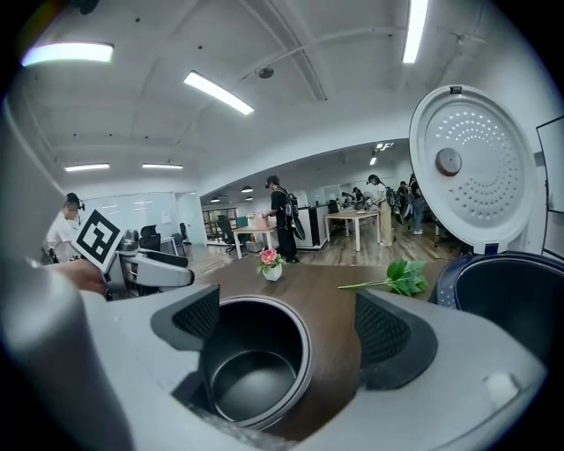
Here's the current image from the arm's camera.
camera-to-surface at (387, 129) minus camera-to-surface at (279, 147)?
-3.8 feet
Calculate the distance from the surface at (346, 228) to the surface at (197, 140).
16.8 feet
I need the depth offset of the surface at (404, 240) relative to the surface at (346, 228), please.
-4.0 feet
